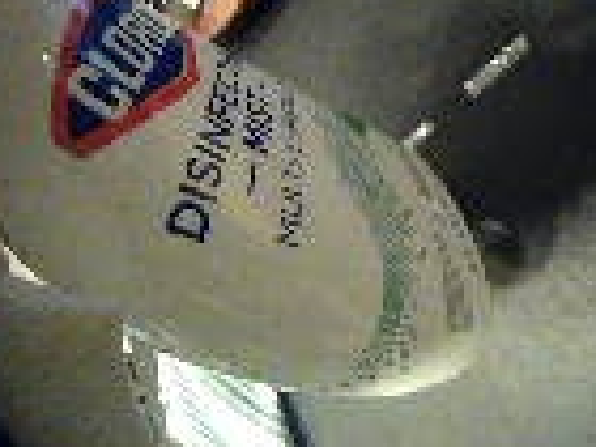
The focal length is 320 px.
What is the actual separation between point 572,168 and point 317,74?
21.0 centimetres

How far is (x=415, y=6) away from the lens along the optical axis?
172 millimetres

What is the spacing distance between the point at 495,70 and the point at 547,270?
10.1cm

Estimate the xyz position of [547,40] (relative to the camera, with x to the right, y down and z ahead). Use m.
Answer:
(0.114, -0.079, 0.102)

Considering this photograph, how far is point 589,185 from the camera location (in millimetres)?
97

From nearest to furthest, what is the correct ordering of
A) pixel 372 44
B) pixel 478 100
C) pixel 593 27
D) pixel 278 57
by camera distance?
pixel 593 27, pixel 478 100, pixel 372 44, pixel 278 57

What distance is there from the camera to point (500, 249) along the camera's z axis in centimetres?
13.3

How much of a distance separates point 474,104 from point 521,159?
4.0cm

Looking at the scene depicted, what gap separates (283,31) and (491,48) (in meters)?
0.248

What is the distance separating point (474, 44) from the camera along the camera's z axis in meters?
0.136

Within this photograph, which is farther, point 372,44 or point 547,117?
point 372,44

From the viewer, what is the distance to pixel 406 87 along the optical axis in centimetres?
17.7

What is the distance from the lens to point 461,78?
0.145 metres

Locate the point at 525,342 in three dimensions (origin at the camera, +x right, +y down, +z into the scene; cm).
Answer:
(8.9, 6.3, 12.6)

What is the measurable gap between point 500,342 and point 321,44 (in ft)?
0.827

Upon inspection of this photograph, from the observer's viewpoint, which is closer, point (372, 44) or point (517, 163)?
point (517, 163)

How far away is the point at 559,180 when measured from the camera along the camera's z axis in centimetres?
10.7

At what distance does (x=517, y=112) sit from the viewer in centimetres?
12.0

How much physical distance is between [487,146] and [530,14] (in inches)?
3.00

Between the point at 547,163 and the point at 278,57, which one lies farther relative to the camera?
the point at 278,57

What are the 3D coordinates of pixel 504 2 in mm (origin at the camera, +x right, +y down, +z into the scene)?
(105, -114, 118)

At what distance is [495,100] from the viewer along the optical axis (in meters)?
0.129

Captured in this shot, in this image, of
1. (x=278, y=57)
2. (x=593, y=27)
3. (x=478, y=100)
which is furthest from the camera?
(x=278, y=57)
